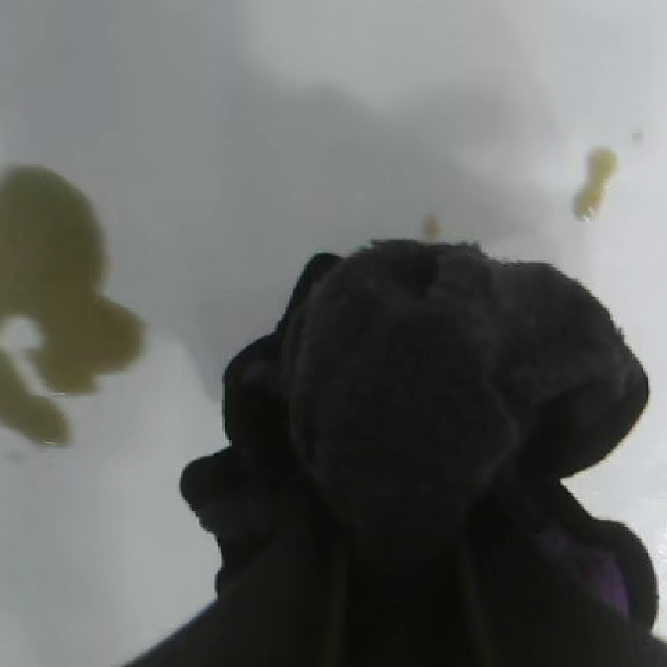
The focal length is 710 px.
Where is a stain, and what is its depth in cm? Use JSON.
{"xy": [34, 299], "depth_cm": 19.7}
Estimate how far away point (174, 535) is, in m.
0.212
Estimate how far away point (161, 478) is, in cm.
20.7
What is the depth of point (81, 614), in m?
0.224
